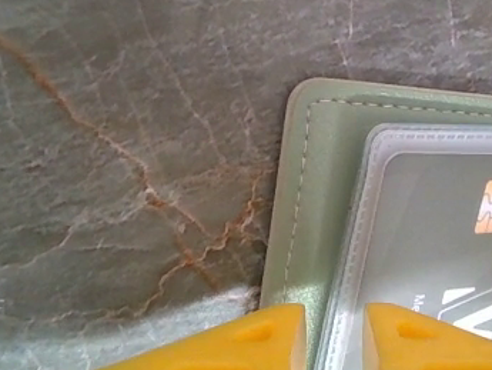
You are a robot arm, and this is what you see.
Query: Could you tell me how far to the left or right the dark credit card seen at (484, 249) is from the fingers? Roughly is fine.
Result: Right 3 centimeters
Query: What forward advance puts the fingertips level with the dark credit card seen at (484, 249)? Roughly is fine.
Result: Approximately 2 centimeters
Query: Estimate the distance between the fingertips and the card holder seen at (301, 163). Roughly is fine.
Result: Approximately 3 centimeters
